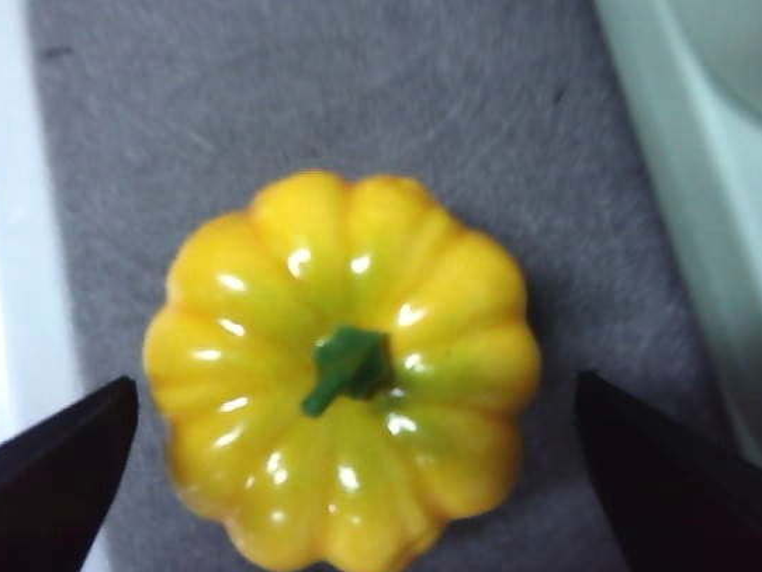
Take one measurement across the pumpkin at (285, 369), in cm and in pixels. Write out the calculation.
Actual span: about 7.3 cm
Edge pixels: (144, 361), (536, 385)
Span in pixels = sqrt((536 - 144)^2 + (385 - 361)^2) = 393 px
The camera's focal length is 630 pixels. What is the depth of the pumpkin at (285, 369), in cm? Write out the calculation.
Distance from the camera = focal length * actual span / span in pixels = 630 * 7.3 / 393 = 11.7 cm
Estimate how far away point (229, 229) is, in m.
0.122
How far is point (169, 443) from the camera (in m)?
0.117
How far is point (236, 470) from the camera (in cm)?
11.1
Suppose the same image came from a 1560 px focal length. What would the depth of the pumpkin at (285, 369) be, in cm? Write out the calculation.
Distance from the camera = focal length * actual span / span in pixels = 1560 * 7.3 / 393 = 29.0 cm
